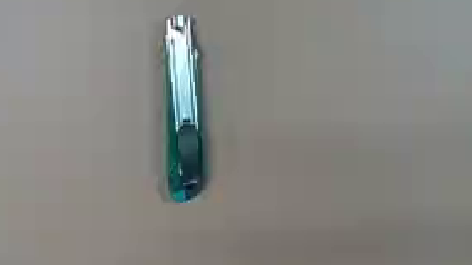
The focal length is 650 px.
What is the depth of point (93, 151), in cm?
62.7
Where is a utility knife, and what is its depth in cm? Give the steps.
Location: (180, 106)
Opposite edges: (183, 15), (186, 201)
Apparent size = sqrt((186 - 183)**2 + (201 - 15)**2) = 186 px
Physical size ~ 17.3 cm
Distance = focal length * physical size / apparent size = 650 * 17.3 / 186 = 60.5 cm
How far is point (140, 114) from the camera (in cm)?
61.9
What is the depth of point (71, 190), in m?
0.635
